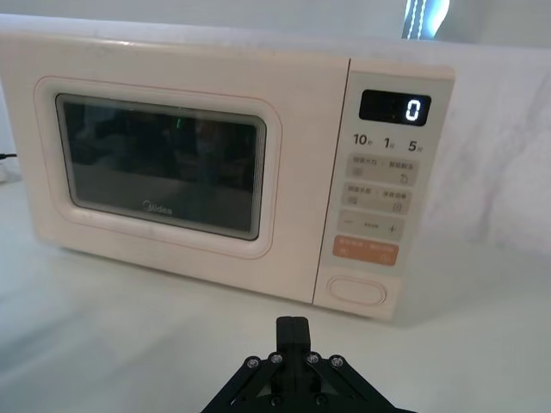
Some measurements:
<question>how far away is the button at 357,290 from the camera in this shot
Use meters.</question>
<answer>About 0.330m from the camera.</answer>
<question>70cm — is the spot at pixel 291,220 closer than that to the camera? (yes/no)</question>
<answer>Yes</answer>
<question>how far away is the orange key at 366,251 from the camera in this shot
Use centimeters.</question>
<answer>It's roughly 31.4cm from the lens.</answer>
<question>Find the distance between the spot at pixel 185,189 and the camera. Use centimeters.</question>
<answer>Around 34.4cm.</answer>
